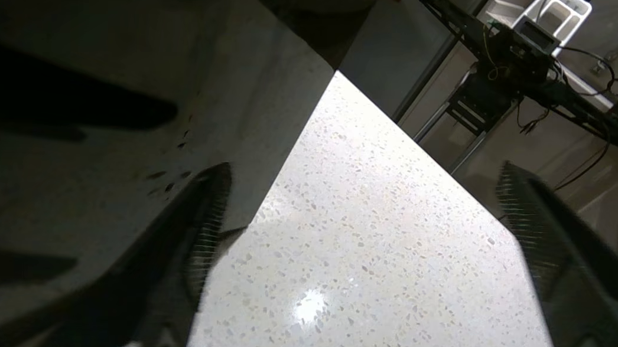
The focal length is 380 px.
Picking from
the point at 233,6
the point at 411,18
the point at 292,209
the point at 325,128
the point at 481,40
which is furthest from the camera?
the point at 411,18

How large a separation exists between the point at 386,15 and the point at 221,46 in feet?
4.752

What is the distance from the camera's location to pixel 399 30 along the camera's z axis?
138.9 centimetres

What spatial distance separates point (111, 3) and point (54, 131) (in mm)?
31

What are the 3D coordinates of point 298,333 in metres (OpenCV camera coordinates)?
(-0.005, 0.080, 0.187)

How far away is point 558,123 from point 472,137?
0.239 m

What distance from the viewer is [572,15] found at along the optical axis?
3.274 ft

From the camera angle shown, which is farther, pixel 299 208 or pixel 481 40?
pixel 481 40

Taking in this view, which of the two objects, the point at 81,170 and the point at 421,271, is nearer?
the point at 81,170

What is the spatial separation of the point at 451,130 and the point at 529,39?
1.243ft

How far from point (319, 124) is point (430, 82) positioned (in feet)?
3.931

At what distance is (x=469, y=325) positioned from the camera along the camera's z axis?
23.7 centimetres

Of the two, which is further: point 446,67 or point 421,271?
point 446,67

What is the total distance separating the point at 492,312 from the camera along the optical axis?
0.836ft

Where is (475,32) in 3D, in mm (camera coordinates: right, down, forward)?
(455, -385, 1018)

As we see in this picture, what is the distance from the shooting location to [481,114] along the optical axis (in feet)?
3.400

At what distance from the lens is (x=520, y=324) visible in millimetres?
258

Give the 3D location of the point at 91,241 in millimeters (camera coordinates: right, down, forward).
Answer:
(-68, 22, 123)

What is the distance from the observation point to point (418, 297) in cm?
23.7

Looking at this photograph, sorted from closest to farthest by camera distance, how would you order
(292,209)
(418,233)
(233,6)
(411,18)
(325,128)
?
(233,6) < (292,209) < (418,233) < (325,128) < (411,18)

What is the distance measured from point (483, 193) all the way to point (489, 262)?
1101 millimetres

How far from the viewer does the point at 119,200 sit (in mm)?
119

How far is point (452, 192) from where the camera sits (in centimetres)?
35.0
